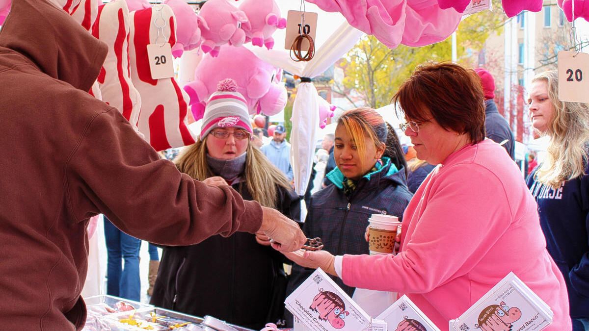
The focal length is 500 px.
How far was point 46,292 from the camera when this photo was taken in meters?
1.15

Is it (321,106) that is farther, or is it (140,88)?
(321,106)

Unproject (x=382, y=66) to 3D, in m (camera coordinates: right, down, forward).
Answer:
(1.86, -2.09, 10.51)

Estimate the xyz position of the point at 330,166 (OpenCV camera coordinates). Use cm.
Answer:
(37, 2, 511)

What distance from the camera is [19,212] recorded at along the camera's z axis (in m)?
1.12

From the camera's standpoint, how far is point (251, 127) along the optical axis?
8.66 feet

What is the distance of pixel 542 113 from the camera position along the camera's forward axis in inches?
101

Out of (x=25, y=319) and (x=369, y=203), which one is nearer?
(x=25, y=319)

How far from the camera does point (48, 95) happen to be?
115 cm

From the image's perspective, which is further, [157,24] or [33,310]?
[157,24]

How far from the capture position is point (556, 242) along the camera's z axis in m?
2.46

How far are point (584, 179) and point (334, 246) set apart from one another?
4.03 feet

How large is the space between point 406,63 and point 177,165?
342 inches

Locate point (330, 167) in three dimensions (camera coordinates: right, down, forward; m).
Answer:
(0.37, 0.03, 5.09)

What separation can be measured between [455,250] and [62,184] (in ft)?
3.41

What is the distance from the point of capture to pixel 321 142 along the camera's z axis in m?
8.90

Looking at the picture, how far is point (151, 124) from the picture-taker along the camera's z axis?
1.95 meters

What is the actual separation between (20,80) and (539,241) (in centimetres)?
145

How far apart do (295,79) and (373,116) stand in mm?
813

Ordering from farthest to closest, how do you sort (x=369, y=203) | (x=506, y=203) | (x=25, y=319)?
(x=369, y=203) > (x=506, y=203) > (x=25, y=319)

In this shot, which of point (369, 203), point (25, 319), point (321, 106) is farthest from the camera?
point (321, 106)

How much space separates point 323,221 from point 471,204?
3.34ft

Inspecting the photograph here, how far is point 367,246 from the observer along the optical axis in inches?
86.4
